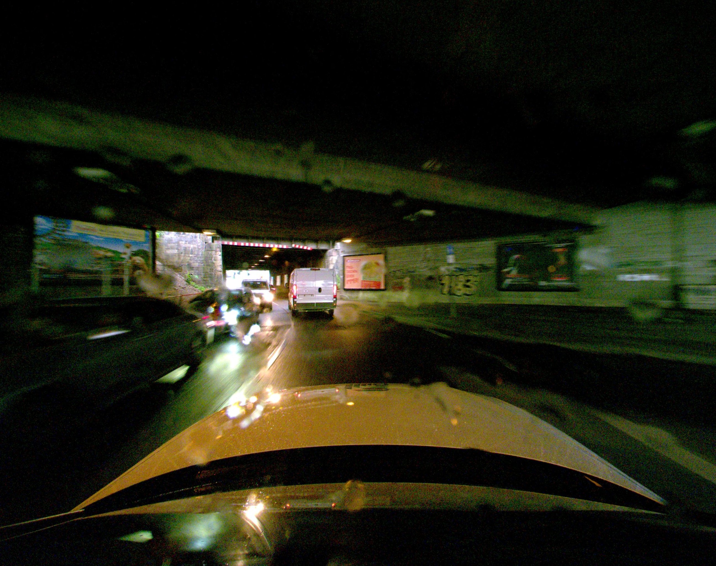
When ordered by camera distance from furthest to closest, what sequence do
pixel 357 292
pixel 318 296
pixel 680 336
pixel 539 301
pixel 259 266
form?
pixel 259 266, pixel 357 292, pixel 539 301, pixel 318 296, pixel 680 336

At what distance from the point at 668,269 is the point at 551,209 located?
6.27 metres

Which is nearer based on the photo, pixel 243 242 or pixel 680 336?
pixel 680 336

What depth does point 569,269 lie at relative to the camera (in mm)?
14327

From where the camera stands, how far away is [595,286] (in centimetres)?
1385

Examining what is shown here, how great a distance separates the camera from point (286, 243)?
2365 centimetres

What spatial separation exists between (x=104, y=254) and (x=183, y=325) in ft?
37.6

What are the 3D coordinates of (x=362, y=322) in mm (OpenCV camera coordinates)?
(-13, 1583, 10329)

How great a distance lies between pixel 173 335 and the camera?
167 inches

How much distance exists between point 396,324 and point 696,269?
14.2 m

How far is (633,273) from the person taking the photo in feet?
43.0

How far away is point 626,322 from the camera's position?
8224 millimetres

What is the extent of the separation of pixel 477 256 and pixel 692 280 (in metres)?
9.14

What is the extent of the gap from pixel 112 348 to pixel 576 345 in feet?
28.2

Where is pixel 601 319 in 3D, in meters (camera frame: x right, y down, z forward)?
(8.05, 1.27, 9.03)

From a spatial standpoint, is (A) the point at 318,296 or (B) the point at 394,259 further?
(B) the point at 394,259

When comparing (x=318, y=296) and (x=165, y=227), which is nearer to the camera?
(x=318, y=296)

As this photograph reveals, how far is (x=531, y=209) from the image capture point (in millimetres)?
11639

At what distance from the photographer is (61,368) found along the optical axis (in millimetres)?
2570

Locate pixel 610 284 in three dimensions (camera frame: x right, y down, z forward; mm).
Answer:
(12520, 168, 13548)

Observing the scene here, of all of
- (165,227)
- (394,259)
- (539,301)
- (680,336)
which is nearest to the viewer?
(680,336)

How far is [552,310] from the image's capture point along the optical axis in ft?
39.5

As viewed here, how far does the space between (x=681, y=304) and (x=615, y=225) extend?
172 inches
